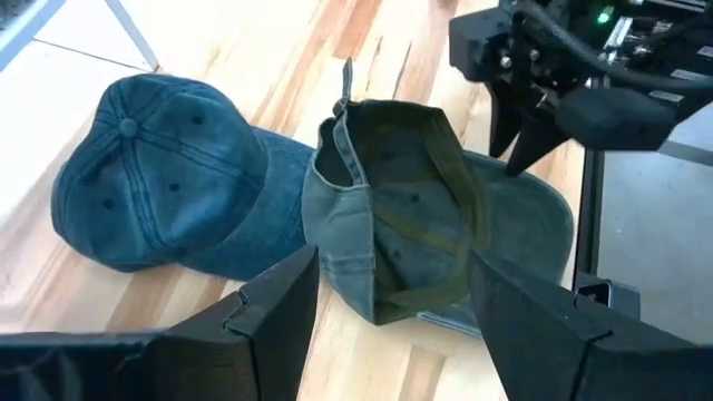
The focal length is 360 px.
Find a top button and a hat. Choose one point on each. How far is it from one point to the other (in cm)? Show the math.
Top button: pixel (127, 126), depth ≈ 32.0 cm
Hat: pixel (176, 191), depth ≈ 32.8 cm
Difference in the image plane ≈ 7.0 cm
Depth difference = 32.8 − 32.0 = 0.8 cm
Total distance = √(difference in the image plane² + depth difference²) = √(7.0² + 0.8²) = 7.0 cm
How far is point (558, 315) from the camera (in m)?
0.065
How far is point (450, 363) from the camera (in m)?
0.318
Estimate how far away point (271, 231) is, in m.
0.327
